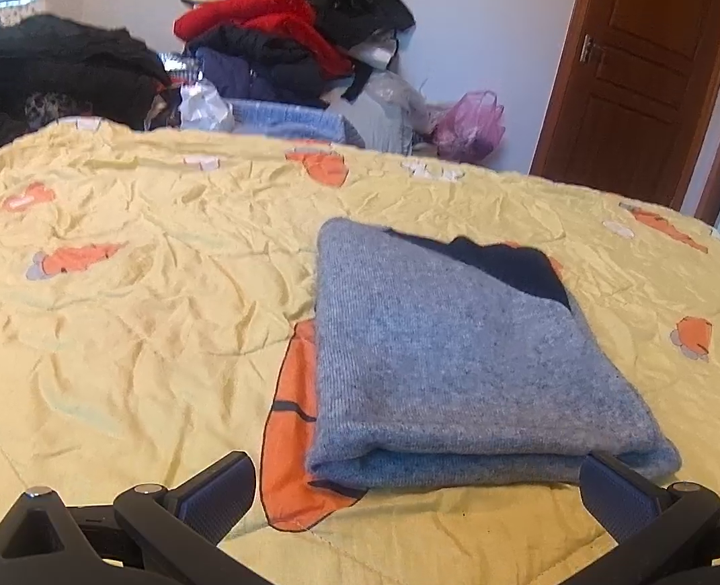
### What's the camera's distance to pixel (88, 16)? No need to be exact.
Approx. 2.3 m.

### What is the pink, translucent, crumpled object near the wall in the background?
A plastic bag

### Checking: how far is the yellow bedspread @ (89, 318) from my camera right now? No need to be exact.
Approx. 0.3 m.

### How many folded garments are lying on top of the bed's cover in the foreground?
One

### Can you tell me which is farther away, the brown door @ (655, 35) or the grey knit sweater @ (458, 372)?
The brown door.

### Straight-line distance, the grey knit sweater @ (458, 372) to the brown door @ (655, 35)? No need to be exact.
Approx. 2.7 m.

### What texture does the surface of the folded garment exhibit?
A ribbed knit texture

